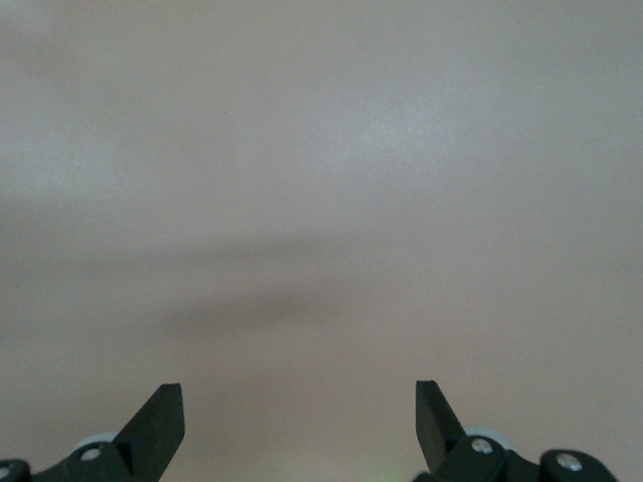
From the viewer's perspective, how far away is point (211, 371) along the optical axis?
66.4 centimetres

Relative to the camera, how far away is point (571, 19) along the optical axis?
560mm

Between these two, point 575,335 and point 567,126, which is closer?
point 567,126

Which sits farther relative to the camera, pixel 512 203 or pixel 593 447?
pixel 593 447

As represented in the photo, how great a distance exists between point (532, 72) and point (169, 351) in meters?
0.716

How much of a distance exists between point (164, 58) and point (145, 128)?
0.106 meters

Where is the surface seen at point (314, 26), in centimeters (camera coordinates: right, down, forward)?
(-1.0, -31.3, 57.5)

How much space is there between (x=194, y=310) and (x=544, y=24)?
68.5 centimetres

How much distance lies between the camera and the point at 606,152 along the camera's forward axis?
586mm

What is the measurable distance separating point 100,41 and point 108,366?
517 mm

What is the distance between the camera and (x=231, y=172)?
61.2 centimetres

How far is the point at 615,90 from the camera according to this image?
22.51 inches

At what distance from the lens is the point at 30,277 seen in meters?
0.648

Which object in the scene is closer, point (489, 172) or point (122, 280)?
point (489, 172)

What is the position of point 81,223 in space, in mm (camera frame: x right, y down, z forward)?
(-383, -28, 632)

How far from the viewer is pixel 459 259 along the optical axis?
2.036 ft

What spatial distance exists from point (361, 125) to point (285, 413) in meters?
0.491

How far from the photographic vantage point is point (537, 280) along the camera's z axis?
62.0 cm

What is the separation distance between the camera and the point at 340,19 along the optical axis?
1.877 feet

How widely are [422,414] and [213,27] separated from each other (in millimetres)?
609

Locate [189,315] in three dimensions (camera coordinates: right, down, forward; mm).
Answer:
(-216, 123, 651)
